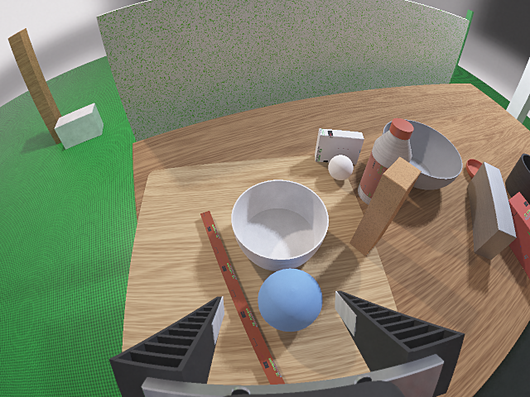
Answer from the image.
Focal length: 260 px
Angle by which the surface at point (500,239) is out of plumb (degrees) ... 0
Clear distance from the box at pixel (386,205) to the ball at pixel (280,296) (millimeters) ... 88
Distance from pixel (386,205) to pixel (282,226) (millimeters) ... 145
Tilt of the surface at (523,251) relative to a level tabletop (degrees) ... 90
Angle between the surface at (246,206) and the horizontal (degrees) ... 81
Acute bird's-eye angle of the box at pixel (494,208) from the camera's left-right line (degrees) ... 65
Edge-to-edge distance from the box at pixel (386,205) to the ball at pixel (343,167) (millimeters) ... 80
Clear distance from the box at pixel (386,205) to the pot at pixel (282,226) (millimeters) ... 39
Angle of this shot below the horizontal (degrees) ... 51
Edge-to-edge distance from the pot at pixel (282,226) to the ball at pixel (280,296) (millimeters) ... 6
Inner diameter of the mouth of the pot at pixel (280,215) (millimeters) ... 110
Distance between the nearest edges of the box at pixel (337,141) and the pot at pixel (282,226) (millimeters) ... 106
